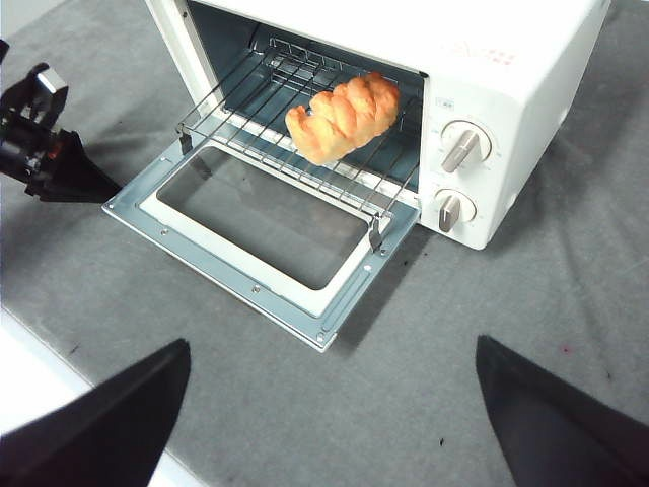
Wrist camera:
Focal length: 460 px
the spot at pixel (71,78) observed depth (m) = 0.682
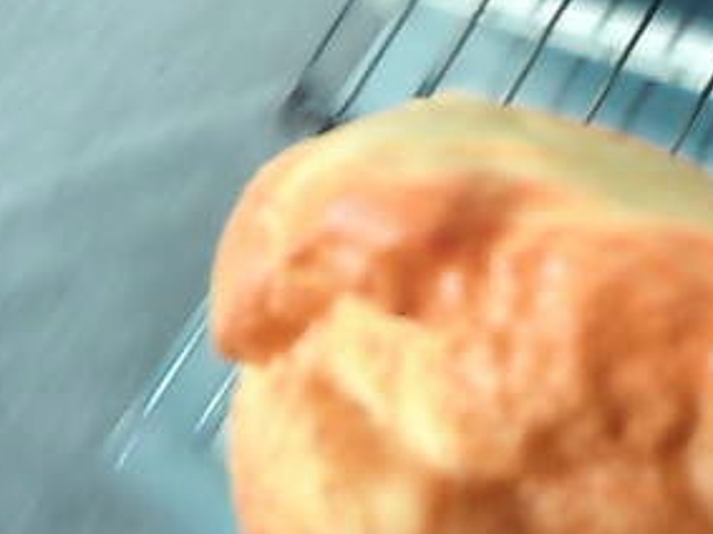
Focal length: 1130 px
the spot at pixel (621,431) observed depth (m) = 0.076
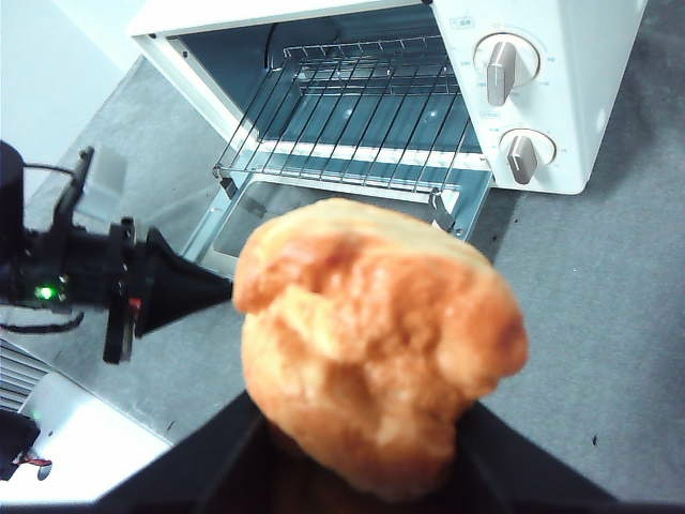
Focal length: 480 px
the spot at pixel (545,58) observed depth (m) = 0.258
